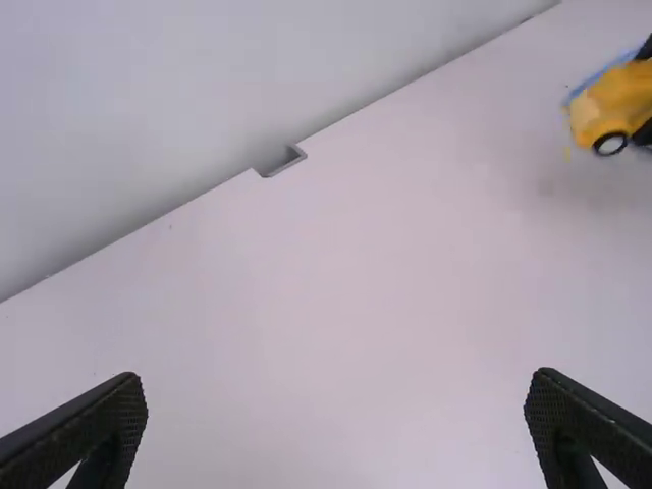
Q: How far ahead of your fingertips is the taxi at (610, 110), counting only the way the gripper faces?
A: 27.6 centimetres
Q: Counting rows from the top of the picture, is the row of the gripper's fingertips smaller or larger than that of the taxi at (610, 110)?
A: larger
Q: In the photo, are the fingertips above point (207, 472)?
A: yes
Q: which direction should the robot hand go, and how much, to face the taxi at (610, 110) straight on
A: 23.0 centimetres right, 3.1 centimetres up
